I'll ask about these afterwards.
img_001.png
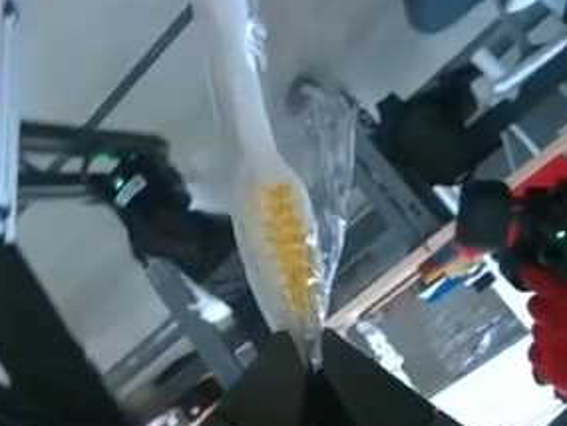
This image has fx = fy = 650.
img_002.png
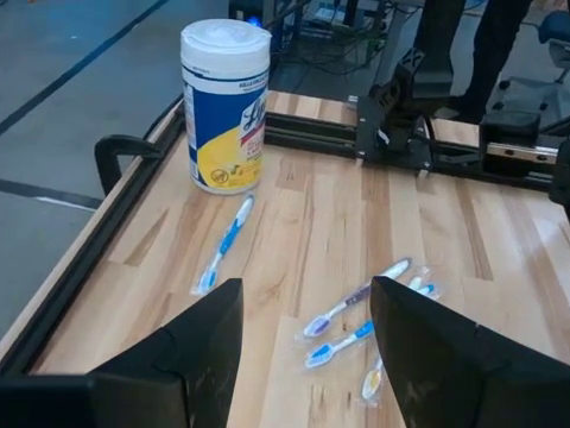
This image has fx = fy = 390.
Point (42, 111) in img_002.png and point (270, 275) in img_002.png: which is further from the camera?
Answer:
Point (42, 111) in img_002.png.
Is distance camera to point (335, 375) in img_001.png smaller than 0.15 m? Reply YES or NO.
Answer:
YES
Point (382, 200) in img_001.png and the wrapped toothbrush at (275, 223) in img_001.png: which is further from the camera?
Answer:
Probably point (382, 200) in img_001.png.
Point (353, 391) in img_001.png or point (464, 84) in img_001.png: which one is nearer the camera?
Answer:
Point (353, 391) in img_001.png, it seems.
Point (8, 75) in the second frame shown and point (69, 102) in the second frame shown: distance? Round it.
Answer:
It comes to 0.6 m.
